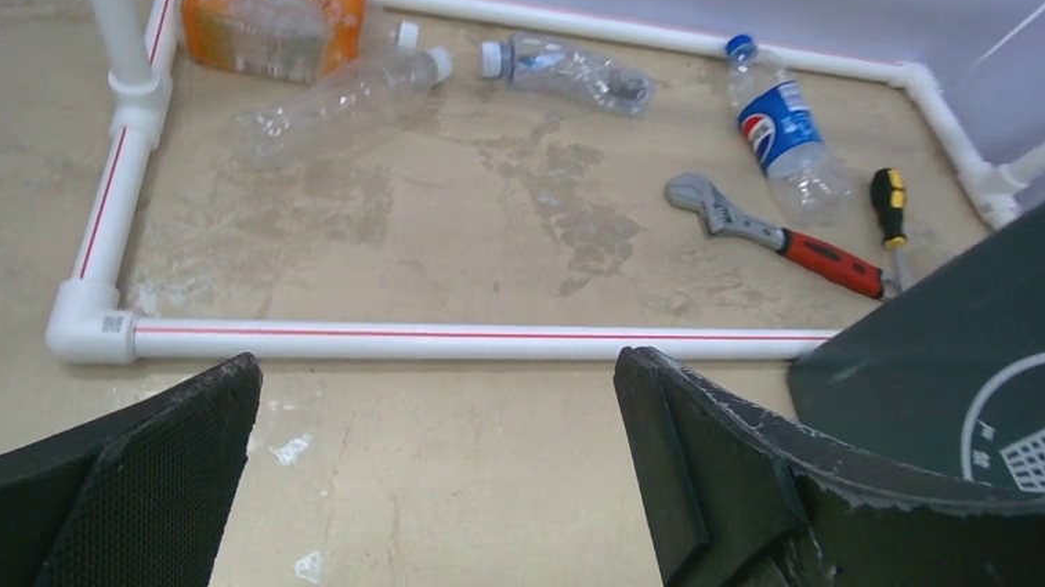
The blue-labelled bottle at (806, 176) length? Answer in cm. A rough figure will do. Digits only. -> 23
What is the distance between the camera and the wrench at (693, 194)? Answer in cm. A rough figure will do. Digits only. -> 57
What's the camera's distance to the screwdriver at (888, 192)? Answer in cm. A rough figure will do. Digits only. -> 63
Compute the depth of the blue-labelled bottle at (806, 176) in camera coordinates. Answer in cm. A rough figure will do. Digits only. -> 59
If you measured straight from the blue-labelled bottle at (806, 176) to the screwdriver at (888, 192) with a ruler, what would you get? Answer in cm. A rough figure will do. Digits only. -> 11
